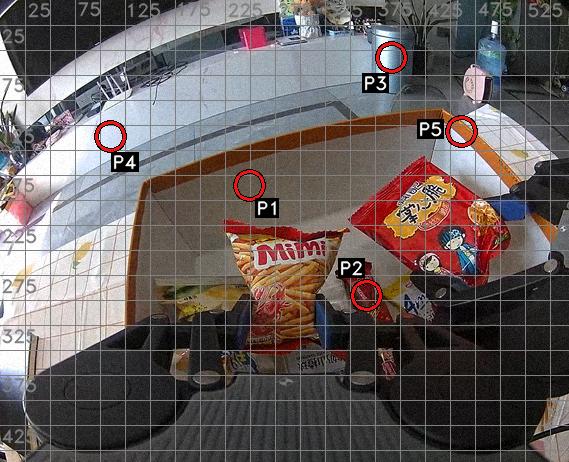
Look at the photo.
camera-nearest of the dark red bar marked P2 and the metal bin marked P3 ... dark red bar
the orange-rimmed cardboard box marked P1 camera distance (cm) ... 22.9
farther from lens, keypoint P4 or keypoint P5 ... keypoint P4
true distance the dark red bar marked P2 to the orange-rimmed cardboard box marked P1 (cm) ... 13.9
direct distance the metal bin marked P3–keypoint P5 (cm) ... 131.6
